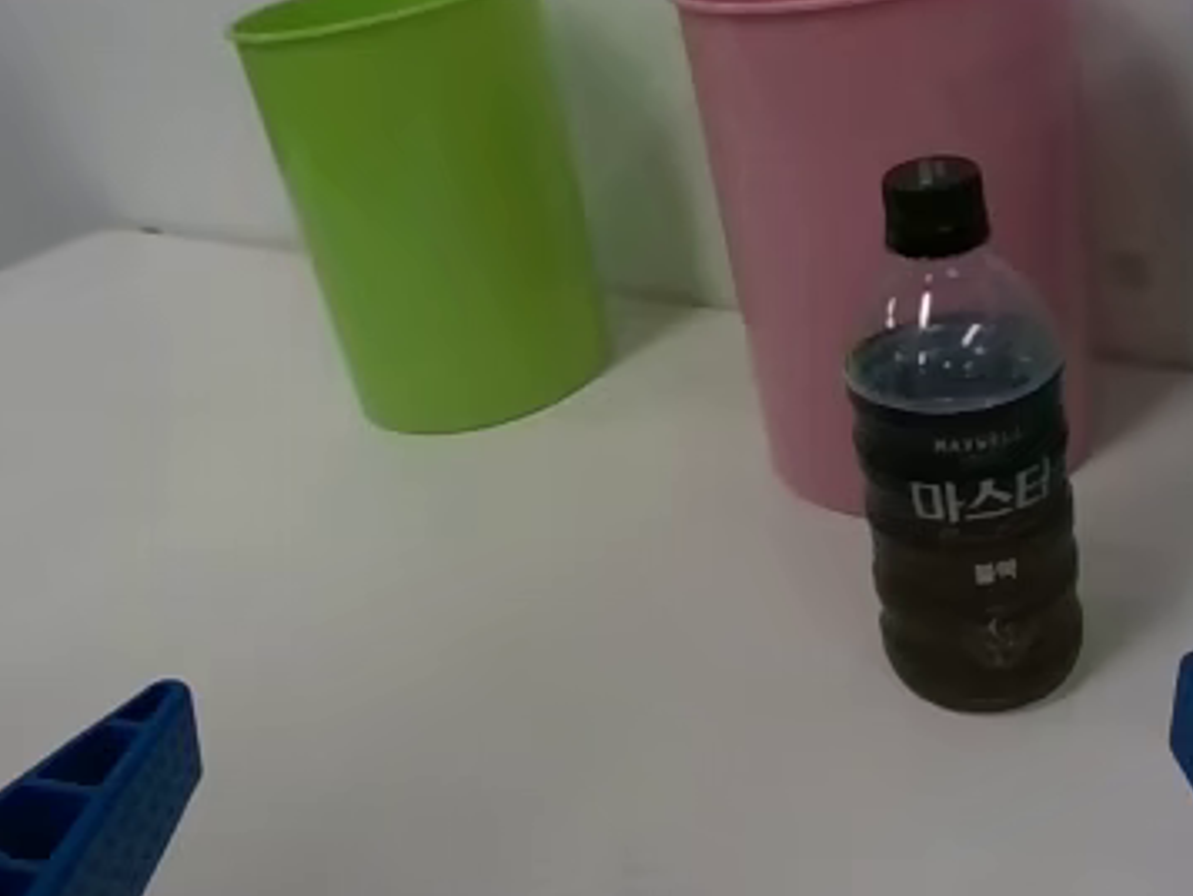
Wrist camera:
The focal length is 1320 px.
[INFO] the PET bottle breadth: 66 millimetres
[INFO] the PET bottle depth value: 399 millimetres
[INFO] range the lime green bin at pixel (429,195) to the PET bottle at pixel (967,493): 343 millimetres
